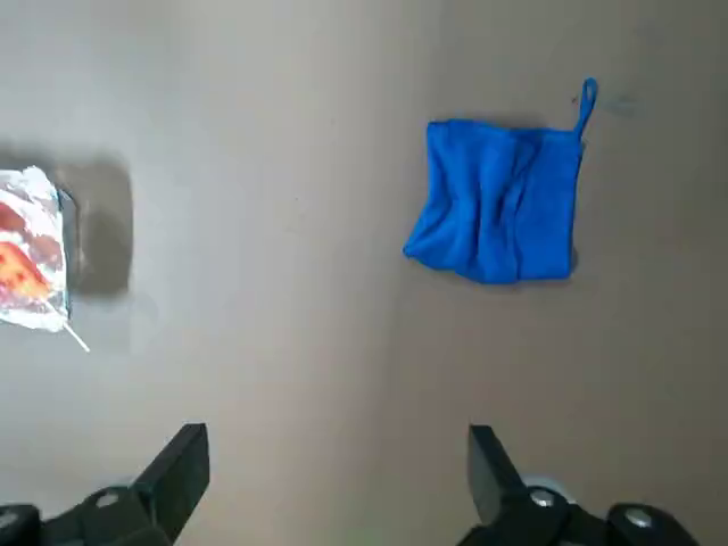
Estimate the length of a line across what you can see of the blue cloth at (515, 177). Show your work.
Actual size ≈ 14.3 cm
Edge pixels: (428, 165), (576, 186)
Size in the image = √((576 − 428)² + (186 − 165)²) = 149 px
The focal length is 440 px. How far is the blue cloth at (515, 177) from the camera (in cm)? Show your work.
Distance from the camera = focal length × actual size / size in the image = 440 × 14.3 / 149 = 42.2 cm
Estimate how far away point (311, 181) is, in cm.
43.0
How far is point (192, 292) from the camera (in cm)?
46.5
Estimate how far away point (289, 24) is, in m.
0.392
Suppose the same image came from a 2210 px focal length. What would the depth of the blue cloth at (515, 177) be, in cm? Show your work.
Distance from the camera = focal length × actual size / size in the image = 2210 × 14.3 / 149 = 212.1 cm
